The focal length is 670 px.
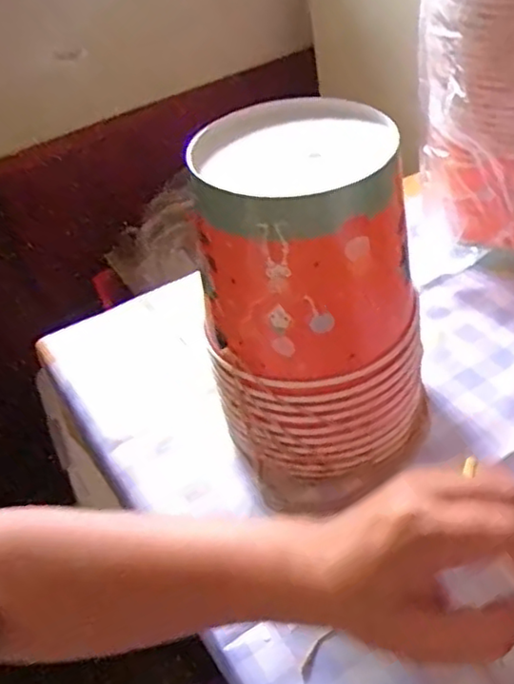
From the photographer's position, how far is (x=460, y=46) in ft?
1.80

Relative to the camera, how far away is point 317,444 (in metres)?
0.49

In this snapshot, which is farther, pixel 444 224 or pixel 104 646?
pixel 444 224

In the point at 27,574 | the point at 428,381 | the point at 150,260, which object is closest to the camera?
the point at 27,574

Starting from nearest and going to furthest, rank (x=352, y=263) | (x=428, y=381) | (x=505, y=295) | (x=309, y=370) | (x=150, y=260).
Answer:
1. (x=352, y=263)
2. (x=309, y=370)
3. (x=428, y=381)
4. (x=505, y=295)
5. (x=150, y=260)

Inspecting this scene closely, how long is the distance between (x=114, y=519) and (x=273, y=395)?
0.15 m

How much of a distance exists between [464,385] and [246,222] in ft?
0.94

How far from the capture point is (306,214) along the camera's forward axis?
38.5 cm

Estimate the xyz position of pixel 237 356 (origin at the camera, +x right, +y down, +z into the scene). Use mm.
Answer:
(-13, 10, 458)

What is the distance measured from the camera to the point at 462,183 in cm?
64.0

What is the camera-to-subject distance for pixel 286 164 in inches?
18.63

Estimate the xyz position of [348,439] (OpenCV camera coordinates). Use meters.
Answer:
(0.069, 0.073, 0.496)

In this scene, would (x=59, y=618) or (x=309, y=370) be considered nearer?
(x=59, y=618)

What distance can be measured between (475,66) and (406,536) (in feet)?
1.40

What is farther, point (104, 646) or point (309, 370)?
point (309, 370)

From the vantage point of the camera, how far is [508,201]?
62.6 cm

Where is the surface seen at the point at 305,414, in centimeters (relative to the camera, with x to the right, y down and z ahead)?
(3.4, 5.1, 47.2)

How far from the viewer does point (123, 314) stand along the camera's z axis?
71.1 cm

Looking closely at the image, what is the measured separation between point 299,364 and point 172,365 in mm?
322

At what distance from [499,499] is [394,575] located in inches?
2.12

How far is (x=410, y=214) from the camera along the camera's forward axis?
2.628 ft

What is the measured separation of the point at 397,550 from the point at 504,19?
42.8 centimetres

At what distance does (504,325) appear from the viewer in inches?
24.31
